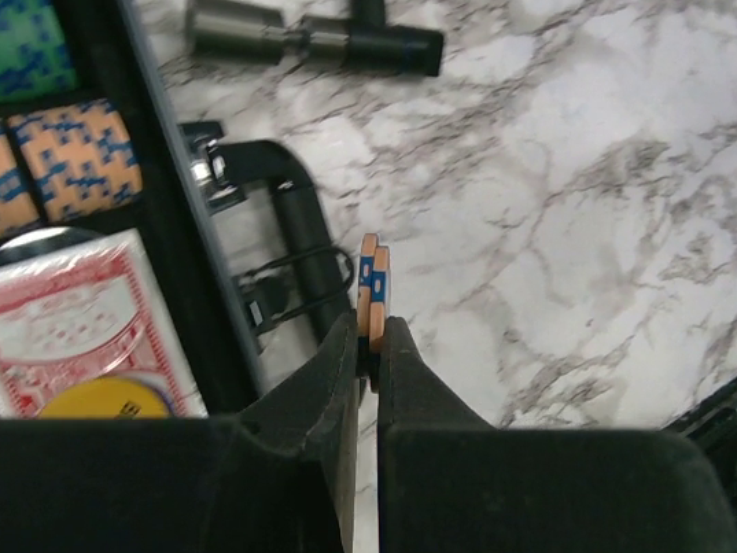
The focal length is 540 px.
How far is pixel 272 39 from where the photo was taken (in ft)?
0.78

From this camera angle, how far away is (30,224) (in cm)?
19.4

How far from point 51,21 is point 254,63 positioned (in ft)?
0.28

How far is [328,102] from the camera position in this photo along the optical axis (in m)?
0.28

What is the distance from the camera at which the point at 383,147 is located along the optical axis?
0.954ft

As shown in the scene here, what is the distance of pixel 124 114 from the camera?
200 millimetres

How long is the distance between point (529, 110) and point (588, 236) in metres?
0.10

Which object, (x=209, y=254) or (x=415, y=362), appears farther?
(x=209, y=254)

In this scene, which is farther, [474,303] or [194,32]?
[474,303]

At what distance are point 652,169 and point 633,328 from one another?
4.70 inches

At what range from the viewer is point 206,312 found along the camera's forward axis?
0.21 meters

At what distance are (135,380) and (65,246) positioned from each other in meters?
0.06

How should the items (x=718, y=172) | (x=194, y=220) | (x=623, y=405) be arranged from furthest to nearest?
(x=718, y=172) > (x=623, y=405) > (x=194, y=220)

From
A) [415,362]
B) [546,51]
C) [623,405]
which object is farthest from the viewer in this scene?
[623,405]

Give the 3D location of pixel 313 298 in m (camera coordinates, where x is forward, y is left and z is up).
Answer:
(0.255, 0.026, -0.010)

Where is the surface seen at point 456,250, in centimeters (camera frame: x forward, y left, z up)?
(31.4, -5.2, 1.5)

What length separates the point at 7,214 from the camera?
18.6cm

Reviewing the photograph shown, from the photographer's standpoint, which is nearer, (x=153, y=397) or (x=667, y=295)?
(x=153, y=397)

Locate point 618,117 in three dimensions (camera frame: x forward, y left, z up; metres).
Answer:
(0.368, -0.177, 0.113)

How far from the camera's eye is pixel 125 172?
19.7 cm

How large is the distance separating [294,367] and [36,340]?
0.11 m

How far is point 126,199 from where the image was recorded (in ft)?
0.68
